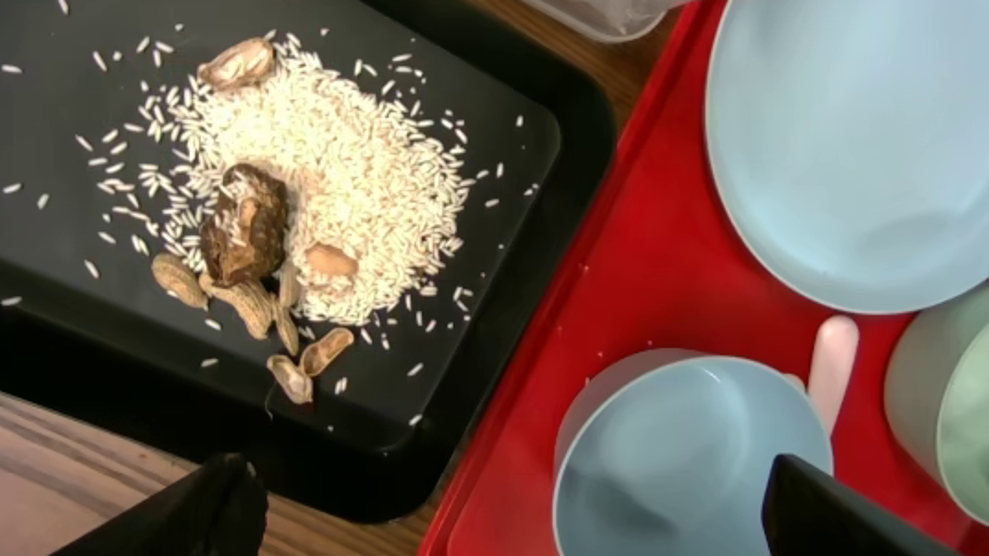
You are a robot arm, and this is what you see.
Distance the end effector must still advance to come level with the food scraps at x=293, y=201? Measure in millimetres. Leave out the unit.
141
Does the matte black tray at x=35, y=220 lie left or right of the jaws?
left
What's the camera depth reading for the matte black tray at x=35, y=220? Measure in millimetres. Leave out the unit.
222
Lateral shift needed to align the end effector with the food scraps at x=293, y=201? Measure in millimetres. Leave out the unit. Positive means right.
-82
